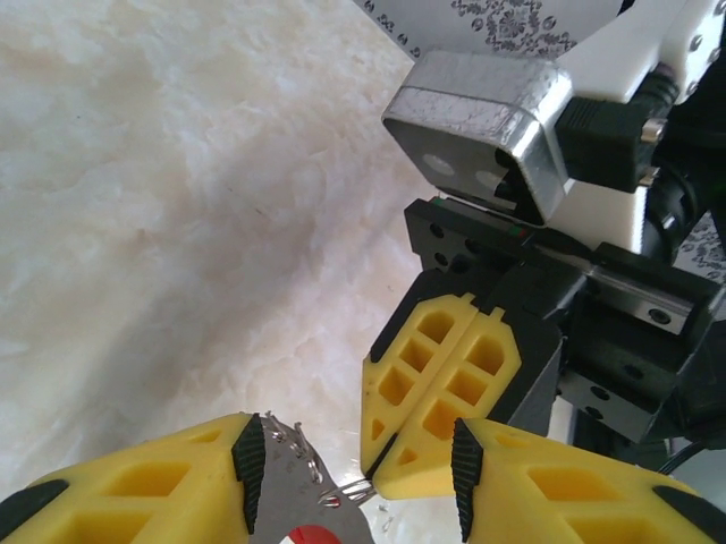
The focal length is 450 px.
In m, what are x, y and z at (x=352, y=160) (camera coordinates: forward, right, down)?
(0.384, -0.003, -0.099)

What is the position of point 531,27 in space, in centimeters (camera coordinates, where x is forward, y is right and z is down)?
(51.5, 20.5, -29.0)

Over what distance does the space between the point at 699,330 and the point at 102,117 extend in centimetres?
32.0

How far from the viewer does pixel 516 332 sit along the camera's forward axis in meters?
0.13

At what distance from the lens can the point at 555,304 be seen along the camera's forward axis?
13.0cm

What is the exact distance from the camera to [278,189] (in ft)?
1.08

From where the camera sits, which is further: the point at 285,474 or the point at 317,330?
the point at 317,330

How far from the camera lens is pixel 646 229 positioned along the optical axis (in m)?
0.16

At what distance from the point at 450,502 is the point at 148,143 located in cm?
31.0

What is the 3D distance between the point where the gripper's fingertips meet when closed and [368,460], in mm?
48

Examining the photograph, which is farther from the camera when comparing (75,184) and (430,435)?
(75,184)

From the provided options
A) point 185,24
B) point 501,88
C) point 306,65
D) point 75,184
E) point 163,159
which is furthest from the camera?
point 306,65

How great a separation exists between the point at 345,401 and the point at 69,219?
0.19 meters

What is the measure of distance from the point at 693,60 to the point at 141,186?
0.27 metres

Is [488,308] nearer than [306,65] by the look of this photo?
Yes

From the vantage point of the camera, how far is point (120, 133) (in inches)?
11.01

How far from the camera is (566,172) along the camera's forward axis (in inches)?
4.36

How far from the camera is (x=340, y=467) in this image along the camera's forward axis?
0.880ft

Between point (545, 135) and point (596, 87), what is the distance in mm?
17

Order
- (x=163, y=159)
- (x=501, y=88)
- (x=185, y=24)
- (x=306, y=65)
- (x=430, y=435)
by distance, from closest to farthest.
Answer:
(x=501, y=88) < (x=430, y=435) < (x=163, y=159) < (x=185, y=24) < (x=306, y=65)

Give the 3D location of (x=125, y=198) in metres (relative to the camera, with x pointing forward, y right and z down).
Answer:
(0.264, -0.137, -0.046)

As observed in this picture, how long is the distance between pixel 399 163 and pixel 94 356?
0.30 meters

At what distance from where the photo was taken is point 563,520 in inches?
2.26

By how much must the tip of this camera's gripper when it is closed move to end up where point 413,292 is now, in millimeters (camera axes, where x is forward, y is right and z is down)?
(60, 19, -28)

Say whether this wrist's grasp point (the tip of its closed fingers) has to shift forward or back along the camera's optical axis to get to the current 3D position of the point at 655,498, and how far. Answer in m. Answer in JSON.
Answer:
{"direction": "back", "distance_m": 0.033}

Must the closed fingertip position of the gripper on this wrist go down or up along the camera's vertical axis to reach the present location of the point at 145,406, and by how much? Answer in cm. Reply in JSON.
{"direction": "down", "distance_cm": 3.2}

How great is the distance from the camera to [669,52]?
124mm
